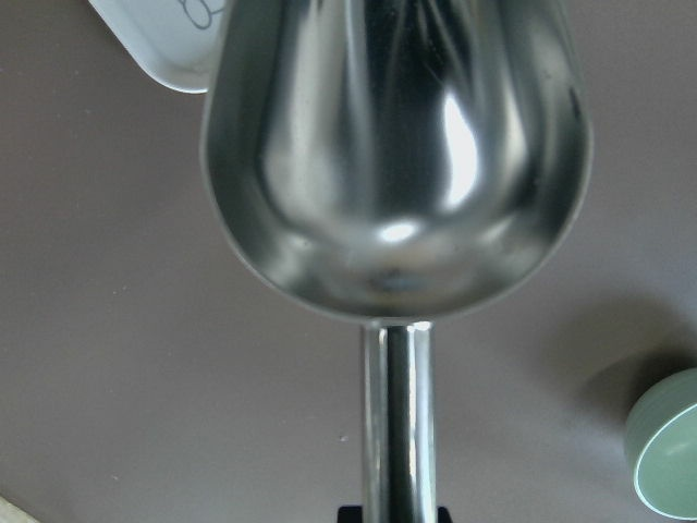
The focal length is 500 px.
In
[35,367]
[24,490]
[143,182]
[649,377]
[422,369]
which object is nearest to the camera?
[422,369]

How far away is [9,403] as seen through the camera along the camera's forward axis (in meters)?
0.387

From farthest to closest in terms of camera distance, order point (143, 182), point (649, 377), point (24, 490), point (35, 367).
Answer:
point (24, 490) → point (649, 377) → point (35, 367) → point (143, 182)

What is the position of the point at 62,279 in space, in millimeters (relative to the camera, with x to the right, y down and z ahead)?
(-196, 13, 343)

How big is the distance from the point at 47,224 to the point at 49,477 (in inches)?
9.18

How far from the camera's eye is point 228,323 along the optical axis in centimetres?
36.2

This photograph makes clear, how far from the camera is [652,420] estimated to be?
1.213 feet

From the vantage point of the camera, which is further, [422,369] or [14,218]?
[14,218]

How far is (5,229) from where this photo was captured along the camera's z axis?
32.7 centimetres

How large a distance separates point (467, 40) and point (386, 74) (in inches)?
1.16

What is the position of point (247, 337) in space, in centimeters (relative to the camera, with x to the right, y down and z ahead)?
(-7.5, 5.6, 36.8)

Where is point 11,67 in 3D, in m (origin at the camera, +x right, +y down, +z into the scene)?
(-0.193, -0.110, 0.285)

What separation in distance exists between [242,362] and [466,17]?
0.978 feet

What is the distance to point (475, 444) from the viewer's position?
42.2cm

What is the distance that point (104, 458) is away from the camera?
0.414m

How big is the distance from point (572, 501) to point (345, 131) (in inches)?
18.13

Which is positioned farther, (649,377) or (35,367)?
(649,377)

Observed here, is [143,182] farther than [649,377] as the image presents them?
No

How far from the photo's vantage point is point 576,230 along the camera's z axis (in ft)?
1.127

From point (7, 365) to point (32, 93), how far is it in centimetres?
20.5

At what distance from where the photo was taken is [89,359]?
372 millimetres

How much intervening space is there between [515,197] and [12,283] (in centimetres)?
34.5

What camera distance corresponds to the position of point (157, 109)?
0.298 metres
